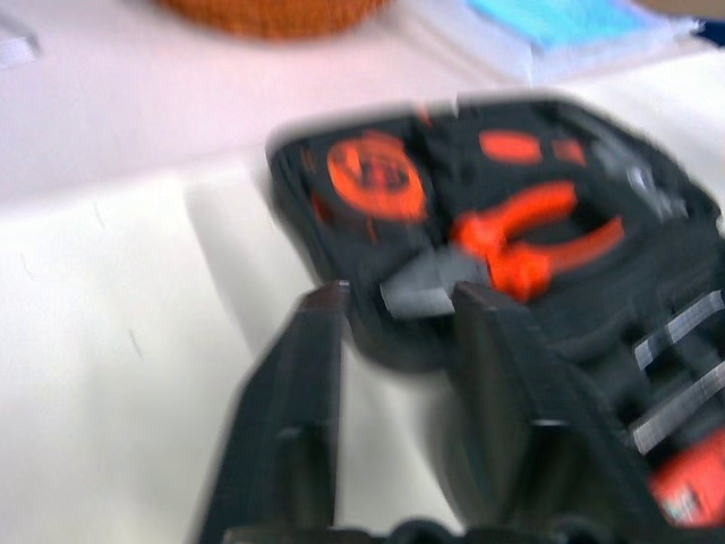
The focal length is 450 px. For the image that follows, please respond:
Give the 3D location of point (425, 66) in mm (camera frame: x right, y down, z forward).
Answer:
(46, -151, 326)

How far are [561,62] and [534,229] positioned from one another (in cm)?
23.9

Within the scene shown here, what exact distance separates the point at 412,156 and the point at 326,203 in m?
0.055

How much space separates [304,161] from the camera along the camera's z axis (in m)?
0.196

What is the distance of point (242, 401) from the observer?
68 millimetres

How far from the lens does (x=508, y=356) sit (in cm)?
7.2

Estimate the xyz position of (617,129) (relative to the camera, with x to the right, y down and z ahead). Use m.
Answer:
(0.154, -0.086, 0.267)

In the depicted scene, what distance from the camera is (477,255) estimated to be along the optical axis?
0.587 feet

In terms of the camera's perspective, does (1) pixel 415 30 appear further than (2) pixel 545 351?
Yes

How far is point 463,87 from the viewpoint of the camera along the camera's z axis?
313mm

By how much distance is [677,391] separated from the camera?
0.156 metres

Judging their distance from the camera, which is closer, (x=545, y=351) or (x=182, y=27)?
(x=545, y=351)

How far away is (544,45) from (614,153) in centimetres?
17.4

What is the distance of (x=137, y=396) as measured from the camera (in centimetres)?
13.1

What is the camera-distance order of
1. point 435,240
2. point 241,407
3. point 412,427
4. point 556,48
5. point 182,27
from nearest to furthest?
1. point 241,407
2. point 412,427
3. point 435,240
4. point 182,27
5. point 556,48

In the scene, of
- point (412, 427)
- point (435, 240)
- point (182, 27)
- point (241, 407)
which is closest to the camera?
point (241, 407)

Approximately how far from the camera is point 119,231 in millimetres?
169

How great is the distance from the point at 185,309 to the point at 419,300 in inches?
3.23

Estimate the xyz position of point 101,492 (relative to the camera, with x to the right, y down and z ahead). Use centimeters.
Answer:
(-6.7, 5.7, 11.4)

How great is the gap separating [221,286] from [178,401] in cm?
4.5

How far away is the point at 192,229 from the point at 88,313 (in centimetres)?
4.9

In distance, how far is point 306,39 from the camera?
316 millimetres

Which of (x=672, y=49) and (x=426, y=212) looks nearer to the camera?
(x=426, y=212)
